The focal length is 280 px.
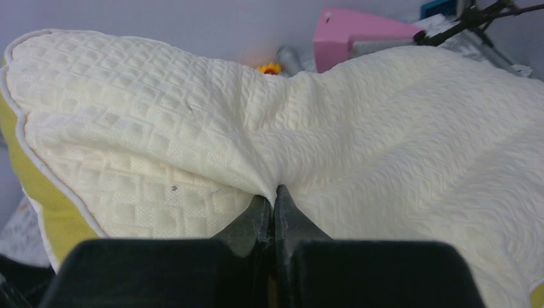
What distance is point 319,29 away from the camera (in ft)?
1.774

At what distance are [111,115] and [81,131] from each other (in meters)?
0.016

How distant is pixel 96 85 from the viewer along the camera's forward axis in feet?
0.507

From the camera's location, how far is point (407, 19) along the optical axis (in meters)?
0.617

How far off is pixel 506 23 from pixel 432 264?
2.081ft

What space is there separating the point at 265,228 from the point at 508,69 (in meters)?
0.568

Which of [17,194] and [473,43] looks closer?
[473,43]

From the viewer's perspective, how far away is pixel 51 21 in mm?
560

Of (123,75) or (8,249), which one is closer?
(123,75)

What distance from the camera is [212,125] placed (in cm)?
15.0

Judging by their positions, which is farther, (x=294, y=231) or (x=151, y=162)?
(x=151, y=162)

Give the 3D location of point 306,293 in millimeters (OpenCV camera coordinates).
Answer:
(3, 15, 31)

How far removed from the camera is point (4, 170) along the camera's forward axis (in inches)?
29.82

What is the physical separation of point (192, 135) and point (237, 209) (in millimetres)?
45

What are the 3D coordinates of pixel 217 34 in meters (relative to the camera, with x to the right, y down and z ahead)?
(-0.127, -0.264, 0.610)

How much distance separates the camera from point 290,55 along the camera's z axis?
626mm

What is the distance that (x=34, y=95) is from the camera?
0.494 feet

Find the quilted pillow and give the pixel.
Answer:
[398,128]
